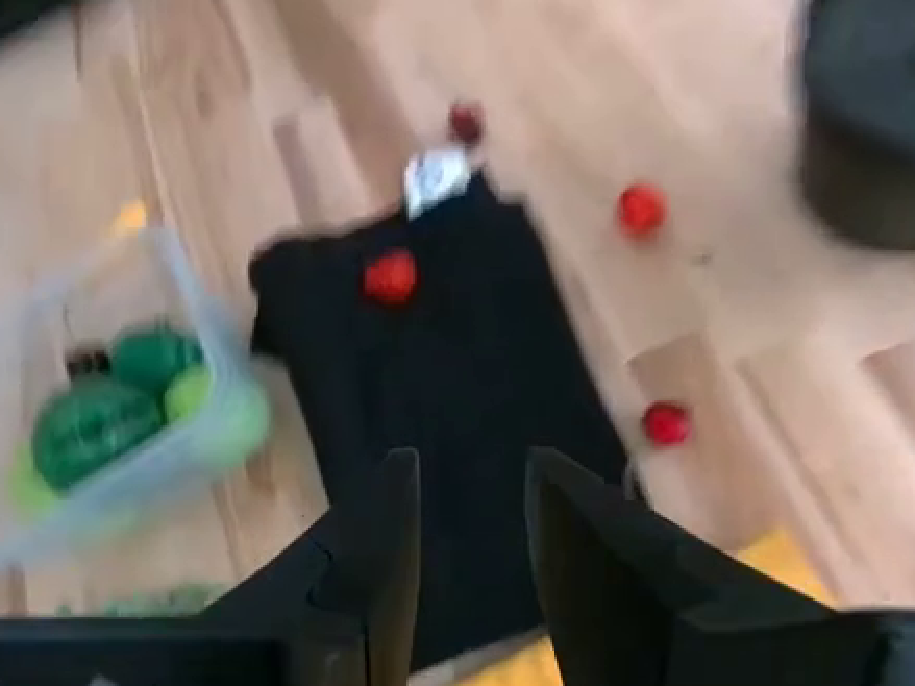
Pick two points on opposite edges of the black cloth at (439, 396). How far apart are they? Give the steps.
Actual size ≈ 22.7 cm
Opposite edges: (371, 226), (531, 627)
Size in pixels = sqrt((531 - 371)^2 + (627 - 226)^2) = 432 px
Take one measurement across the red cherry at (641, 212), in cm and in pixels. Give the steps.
Actual size ≈ 2.7 cm
Opposite edges: (641, 184), (641, 238)
Size in pixels = 238 - 184 = 54 px
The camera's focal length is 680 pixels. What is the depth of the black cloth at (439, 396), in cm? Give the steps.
Distance from the camera = focal length * actual size / size in pixels = 680 * 22.7 / 432 = 35.7 cm
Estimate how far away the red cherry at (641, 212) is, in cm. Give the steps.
Distance from the camera = focal length * actual size / size in pixels = 680 * 2.7 / 54 = 34.0 cm
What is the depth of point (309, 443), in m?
0.364
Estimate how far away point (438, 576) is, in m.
0.316
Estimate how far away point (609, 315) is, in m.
0.344
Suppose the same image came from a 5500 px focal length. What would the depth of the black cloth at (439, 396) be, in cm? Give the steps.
Distance from the camera = focal length * actual size / size in pixels = 5500 * 22.7 / 432 = 289.0 cm
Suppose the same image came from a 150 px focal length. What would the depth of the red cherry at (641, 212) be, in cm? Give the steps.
Distance from the camera = focal length * actual size / size in pixels = 150 * 2.7 / 54 = 7.5 cm
